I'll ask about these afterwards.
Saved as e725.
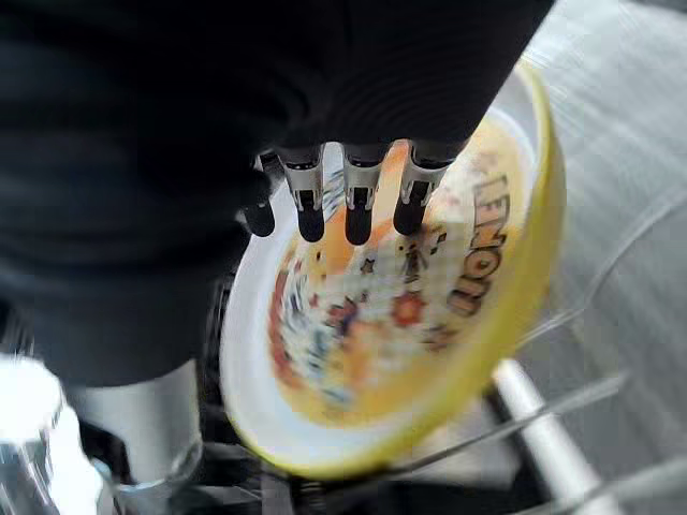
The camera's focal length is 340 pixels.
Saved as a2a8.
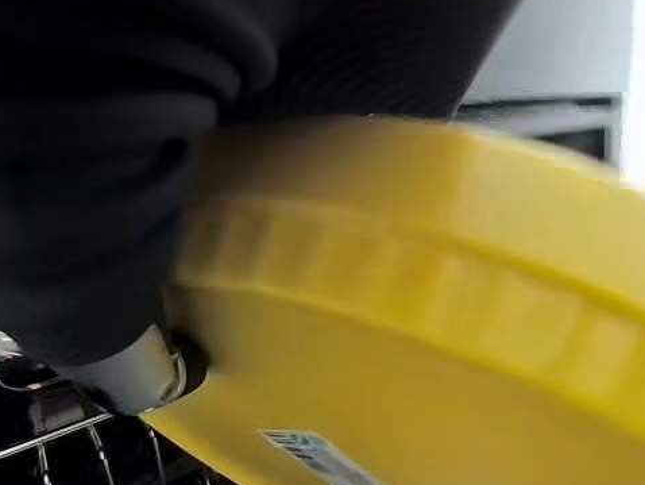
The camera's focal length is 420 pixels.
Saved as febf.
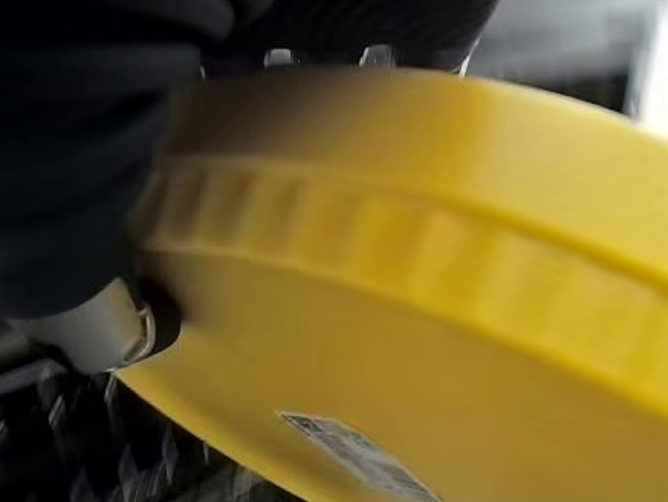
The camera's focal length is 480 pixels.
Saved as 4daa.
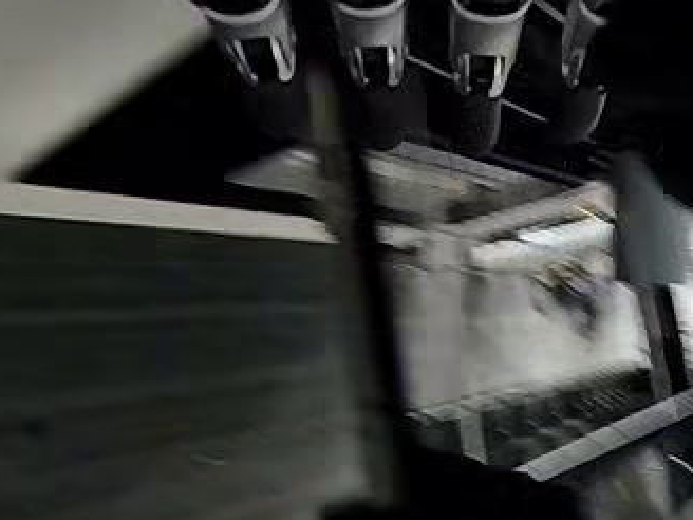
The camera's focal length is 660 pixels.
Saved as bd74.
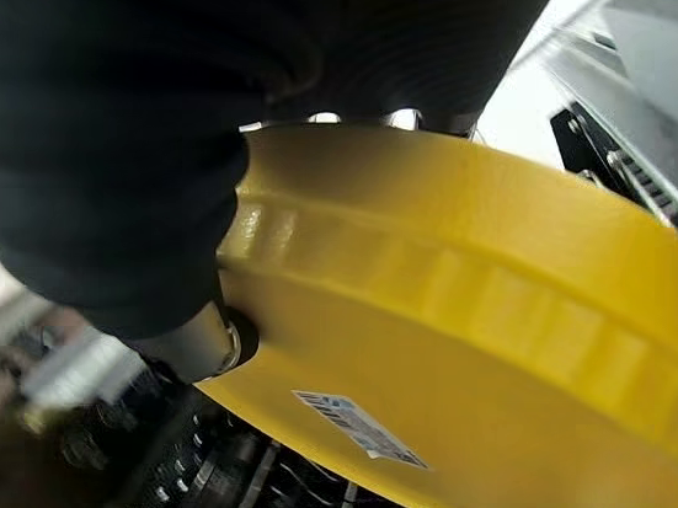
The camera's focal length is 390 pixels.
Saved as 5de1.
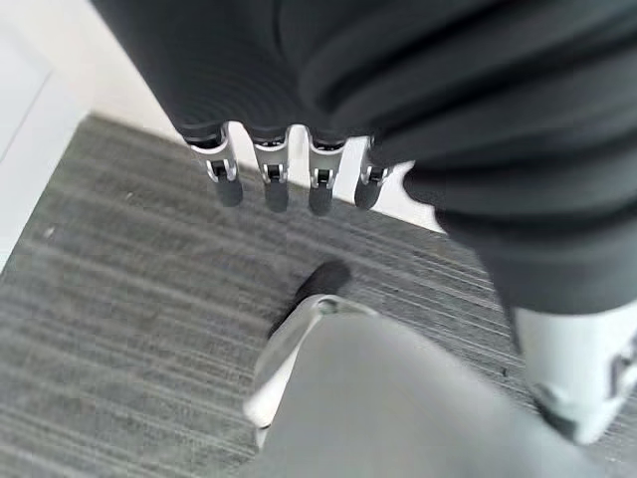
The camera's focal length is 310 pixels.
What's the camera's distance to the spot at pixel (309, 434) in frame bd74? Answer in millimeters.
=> Around 190mm.
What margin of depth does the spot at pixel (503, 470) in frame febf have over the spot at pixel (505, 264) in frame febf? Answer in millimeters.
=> Something like 47mm.
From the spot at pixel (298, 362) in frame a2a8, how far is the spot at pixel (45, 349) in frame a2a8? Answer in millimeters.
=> Best guess: 50mm.
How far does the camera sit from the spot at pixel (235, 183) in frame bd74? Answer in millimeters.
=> 67mm, roughly.
